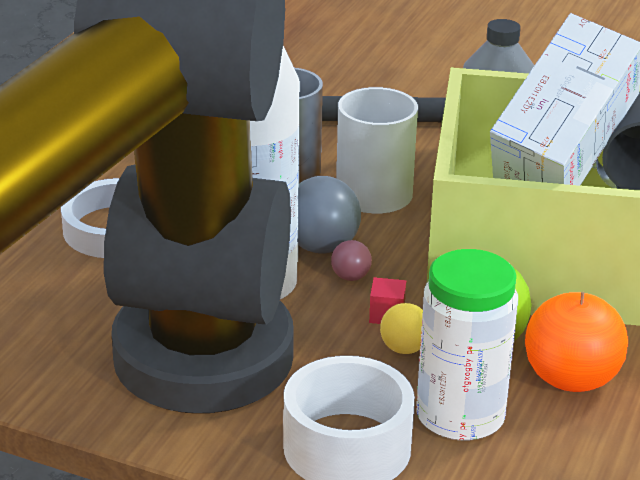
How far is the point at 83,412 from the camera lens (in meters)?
1.125

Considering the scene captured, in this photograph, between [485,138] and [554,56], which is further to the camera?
[485,138]

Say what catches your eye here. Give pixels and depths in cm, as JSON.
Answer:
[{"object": "box", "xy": [567, 105], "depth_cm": 118.5}, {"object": "ball", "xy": [402, 328], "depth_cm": 116.8}]

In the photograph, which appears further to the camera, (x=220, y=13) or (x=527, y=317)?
(x=527, y=317)

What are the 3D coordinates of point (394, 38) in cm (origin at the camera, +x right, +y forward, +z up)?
(8.3, 167.9, 22.4)

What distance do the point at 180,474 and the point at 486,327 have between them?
0.240 meters

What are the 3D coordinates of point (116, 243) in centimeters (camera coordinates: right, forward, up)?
(-14.5, 107.8, -0.2)

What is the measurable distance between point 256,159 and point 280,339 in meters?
0.141

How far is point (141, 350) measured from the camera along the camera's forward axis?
1.133 meters

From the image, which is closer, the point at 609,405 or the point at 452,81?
the point at 609,405

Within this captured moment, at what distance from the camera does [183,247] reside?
1.071 metres

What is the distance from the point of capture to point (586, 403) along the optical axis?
1.145 metres

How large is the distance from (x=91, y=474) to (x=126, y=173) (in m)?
0.221

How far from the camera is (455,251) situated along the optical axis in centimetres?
107.8

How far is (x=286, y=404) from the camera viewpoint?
3.483 feet

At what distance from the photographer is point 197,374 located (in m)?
1.109

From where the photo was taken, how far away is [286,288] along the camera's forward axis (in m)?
1.253

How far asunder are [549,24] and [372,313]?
0.621 m
